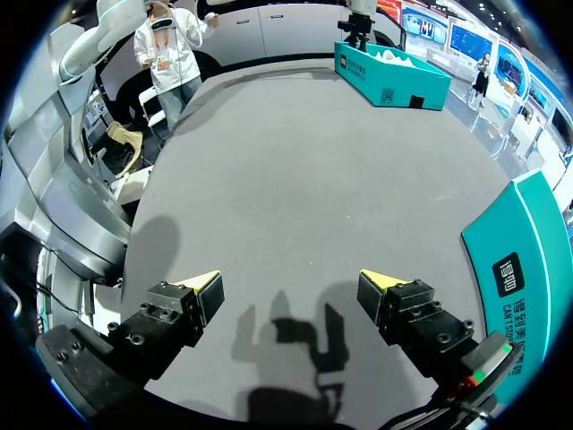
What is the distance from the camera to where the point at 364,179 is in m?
0.305

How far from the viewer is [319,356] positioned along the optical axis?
16.8 cm

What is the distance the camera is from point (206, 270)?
0.793ft

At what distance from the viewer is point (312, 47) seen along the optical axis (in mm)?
1828

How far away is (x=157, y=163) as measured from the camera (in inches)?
15.96

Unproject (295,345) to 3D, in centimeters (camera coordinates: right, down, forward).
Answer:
(0.6, 16.4, 18.0)

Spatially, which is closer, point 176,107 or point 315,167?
point 315,167

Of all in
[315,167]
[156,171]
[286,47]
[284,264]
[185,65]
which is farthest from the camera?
[286,47]

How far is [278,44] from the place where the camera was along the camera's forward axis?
177.0 centimetres

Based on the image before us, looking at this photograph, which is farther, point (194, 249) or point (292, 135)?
point (292, 135)

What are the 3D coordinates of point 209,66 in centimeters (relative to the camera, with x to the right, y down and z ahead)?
(-105.2, -182.1, 182.6)

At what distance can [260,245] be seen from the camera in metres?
0.259

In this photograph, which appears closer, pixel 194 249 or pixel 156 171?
pixel 194 249

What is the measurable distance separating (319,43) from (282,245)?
2684 mm

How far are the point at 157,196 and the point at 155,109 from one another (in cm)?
251.1

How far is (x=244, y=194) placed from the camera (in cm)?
31.2

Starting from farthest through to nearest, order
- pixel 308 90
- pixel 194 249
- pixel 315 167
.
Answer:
pixel 308 90, pixel 315 167, pixel 194 249

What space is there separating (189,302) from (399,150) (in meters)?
0.415

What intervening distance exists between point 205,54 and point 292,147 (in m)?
2.491

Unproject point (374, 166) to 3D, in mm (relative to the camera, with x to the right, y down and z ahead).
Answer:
(154, -73, 320)

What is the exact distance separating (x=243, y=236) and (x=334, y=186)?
161 mm

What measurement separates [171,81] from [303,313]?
4.975ft

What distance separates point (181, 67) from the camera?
2.957ft
